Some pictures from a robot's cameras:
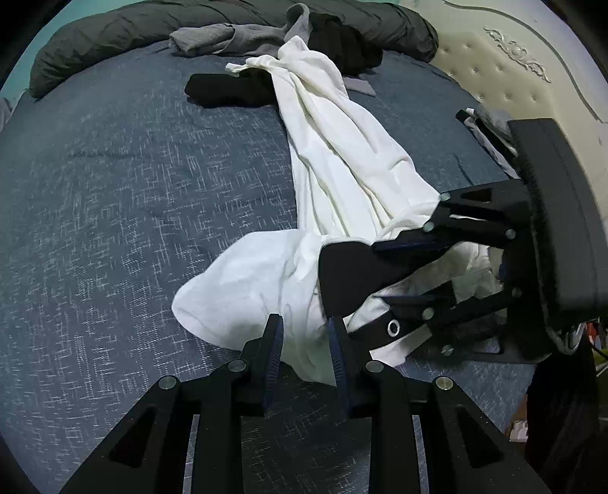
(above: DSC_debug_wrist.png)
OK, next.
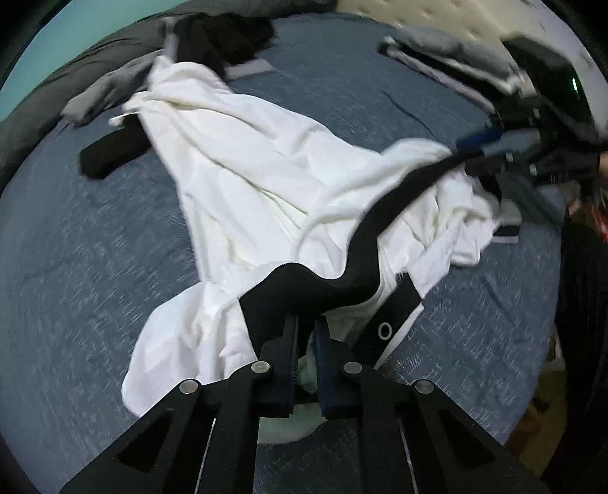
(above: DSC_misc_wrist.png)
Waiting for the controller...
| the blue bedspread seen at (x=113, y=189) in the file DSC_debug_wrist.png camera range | 16.7 cm |
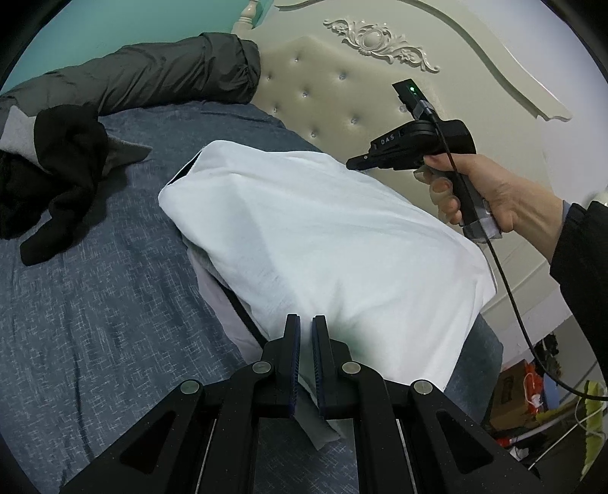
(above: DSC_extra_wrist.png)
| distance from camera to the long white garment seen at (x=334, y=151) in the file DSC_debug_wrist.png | 23.8 cm |
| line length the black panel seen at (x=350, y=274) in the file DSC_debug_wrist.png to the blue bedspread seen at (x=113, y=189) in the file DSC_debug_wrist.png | 23.4 cm |
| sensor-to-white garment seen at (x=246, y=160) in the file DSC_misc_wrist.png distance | 19.4 cm |
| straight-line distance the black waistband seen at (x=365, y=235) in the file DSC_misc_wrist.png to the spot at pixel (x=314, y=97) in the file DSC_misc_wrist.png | 25.9 cm |
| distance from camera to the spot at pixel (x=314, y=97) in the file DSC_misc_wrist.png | 28.0 cm |
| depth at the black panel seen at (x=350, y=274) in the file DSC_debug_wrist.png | 14.7 cm |
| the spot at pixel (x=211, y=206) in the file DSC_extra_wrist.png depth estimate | 19.7 cm |
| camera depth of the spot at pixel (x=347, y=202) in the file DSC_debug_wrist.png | 21.4 cm |
